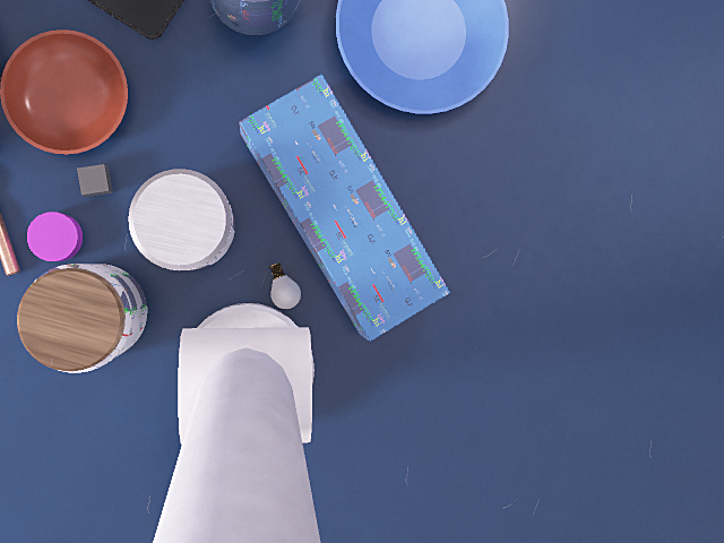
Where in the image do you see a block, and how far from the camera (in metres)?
(94,180), 0.724 metres

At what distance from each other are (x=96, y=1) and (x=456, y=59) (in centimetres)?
30.6

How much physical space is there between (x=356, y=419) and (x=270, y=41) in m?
0.33

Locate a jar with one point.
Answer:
(82, 316)

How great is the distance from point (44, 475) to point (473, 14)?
0.53 metres

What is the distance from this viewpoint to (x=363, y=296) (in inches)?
27.55

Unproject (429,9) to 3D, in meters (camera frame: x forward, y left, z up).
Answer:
(0.773, -0.058, 0.226)

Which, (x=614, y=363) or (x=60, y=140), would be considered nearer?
(x=60, y=140)

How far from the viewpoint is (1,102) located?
71.5cm

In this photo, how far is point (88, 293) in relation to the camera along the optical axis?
2.053 feet

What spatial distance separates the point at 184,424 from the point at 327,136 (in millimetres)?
246

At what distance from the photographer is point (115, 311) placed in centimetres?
62.8

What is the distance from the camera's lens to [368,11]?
0.76 metres

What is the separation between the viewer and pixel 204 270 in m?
0.76

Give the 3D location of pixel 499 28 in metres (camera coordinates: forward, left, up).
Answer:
(0.764, -0.117, 0.207)

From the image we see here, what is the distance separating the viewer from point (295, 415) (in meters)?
0.52

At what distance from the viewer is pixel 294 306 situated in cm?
75.0

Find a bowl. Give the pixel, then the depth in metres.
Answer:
(63, 92), 0.738 metres
